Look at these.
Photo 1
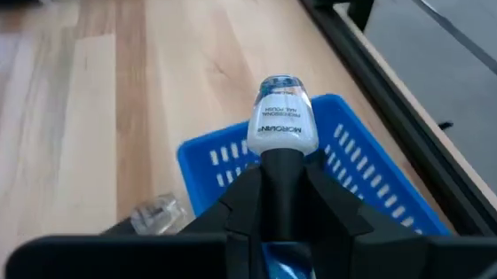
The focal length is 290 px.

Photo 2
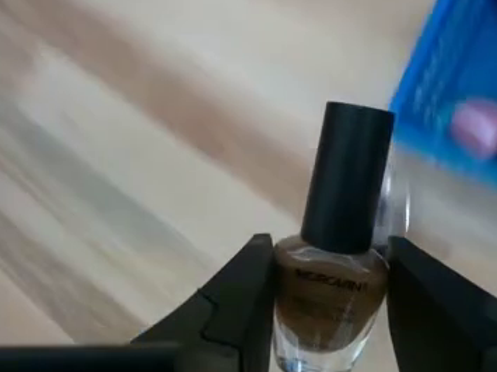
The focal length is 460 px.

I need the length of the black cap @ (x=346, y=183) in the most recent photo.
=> In real life, the black cap @ (x=346, y=183) in the most recent photo is about 3.0 centimeters long.
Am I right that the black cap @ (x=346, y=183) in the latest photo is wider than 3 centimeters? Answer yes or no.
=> no
